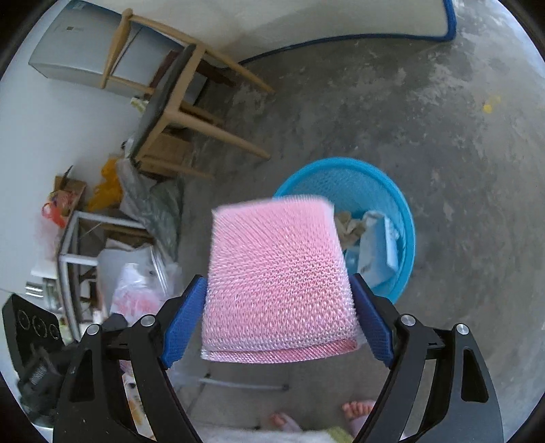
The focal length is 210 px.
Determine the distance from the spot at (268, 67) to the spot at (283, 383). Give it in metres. 1.349m.
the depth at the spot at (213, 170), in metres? 0.985m.
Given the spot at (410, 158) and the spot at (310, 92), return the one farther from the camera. The spot at (310, 92).
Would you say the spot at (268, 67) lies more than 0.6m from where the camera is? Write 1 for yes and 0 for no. 1
